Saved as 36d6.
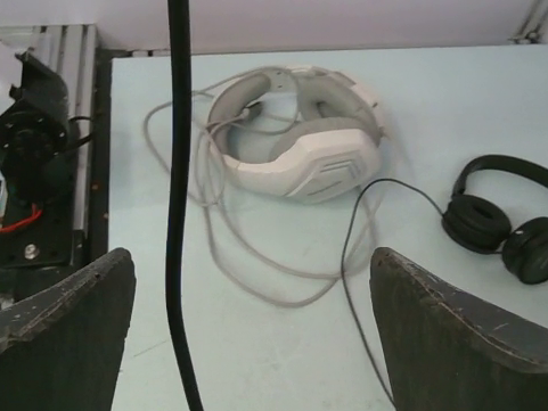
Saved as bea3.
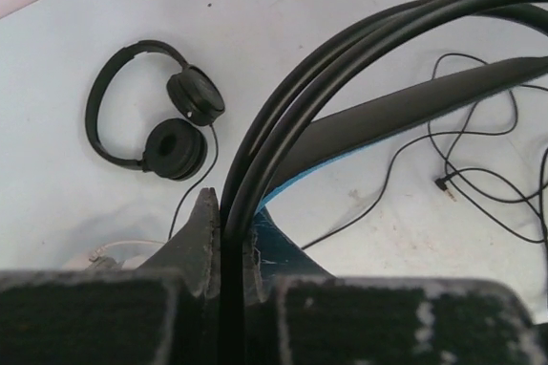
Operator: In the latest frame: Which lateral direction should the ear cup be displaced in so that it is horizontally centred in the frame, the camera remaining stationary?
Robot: right
